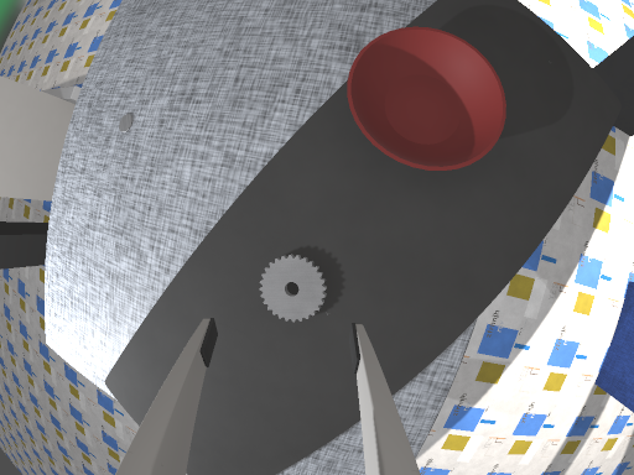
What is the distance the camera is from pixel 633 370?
0.654 m

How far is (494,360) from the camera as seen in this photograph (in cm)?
96.6

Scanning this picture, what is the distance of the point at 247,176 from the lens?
0.264 meters

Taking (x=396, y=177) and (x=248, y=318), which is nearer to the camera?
(x=396, y=177)

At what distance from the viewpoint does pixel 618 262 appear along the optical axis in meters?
0.851

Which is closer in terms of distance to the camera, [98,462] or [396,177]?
[396,177]

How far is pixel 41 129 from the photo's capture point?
925 millimetres

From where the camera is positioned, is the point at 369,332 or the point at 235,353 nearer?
the point at 369,332

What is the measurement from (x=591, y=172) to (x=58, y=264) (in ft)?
5.327

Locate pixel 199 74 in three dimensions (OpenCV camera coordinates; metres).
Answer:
(-0.123, -0.171, 0.273)

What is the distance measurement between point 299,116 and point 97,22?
7.496 feet

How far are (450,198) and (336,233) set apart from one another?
3.89 inches

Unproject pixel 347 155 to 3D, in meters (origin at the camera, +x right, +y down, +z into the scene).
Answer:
(0.025, -0.068, 0.245)

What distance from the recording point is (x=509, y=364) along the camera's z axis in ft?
3.131

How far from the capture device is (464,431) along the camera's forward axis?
98.3cm

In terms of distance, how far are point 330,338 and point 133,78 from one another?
1.214 feet

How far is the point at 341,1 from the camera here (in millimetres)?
246
